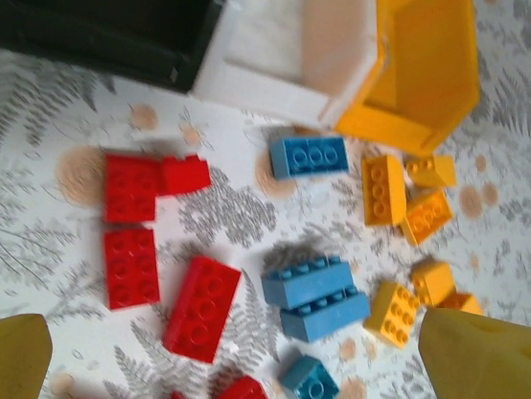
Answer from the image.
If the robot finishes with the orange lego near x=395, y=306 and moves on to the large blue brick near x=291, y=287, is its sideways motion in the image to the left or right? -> Left.
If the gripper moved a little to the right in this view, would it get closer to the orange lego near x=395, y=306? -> Yes.
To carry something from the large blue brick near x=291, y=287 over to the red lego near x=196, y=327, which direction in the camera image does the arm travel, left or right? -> Left.
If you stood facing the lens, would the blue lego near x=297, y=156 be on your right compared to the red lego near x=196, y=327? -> No.
